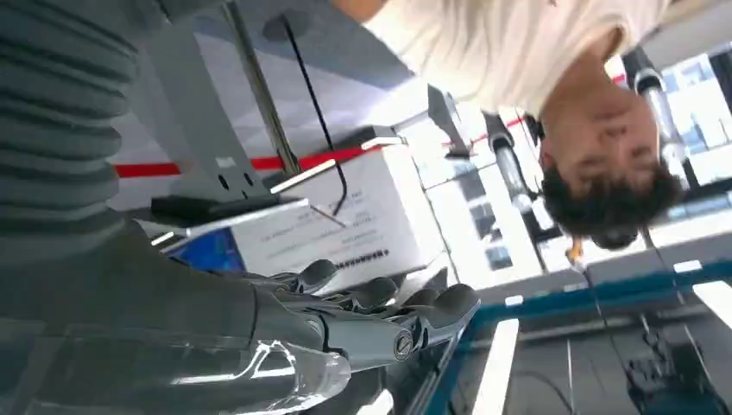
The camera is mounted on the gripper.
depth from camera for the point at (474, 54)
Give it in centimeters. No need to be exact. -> The distance from the camera to the point at (474, 54) is 61 cm.
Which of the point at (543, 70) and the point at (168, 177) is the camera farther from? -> When the point at (543, 70) and the point at (168, 177) are compared by camera distance, the farther is the point at (168, 177).
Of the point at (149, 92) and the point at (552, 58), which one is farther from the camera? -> Of the point at (552, 58) and the point at (149, 92), the one with the larger depth is the point at (149, 92).
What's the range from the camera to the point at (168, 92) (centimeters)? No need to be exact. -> From where the picture was taken, the point at (168, 92) is about 105 cm away.
